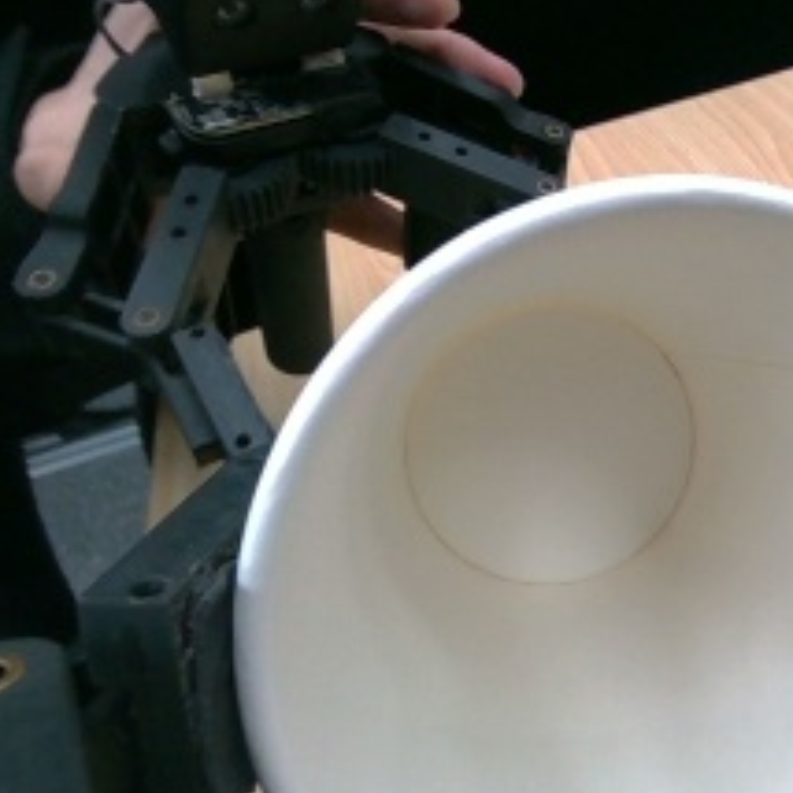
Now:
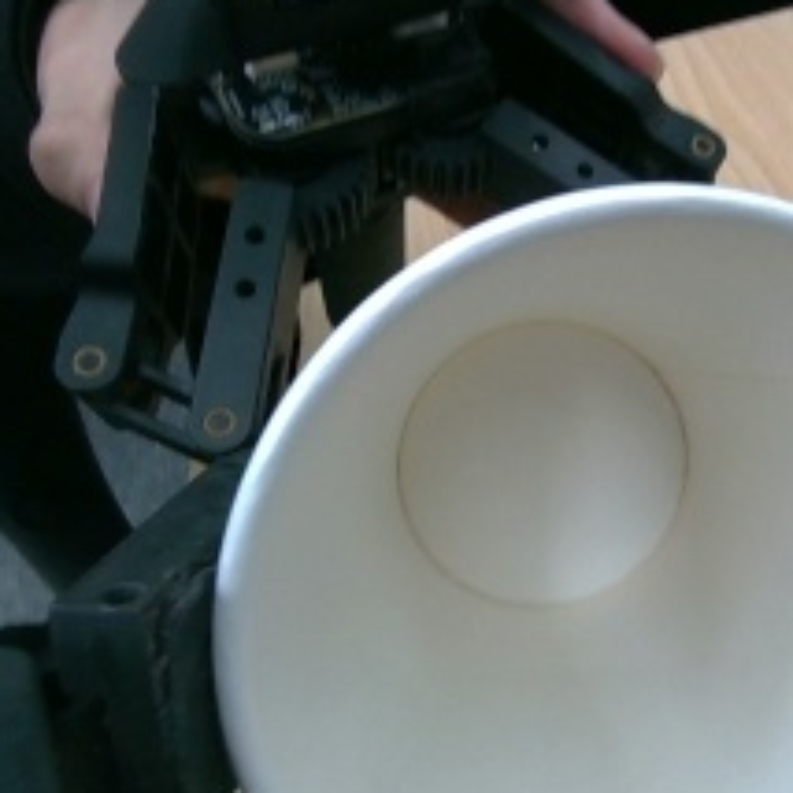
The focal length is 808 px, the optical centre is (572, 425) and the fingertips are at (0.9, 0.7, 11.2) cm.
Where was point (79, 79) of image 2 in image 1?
[56, 126]
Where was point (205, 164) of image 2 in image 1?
[155, 181]
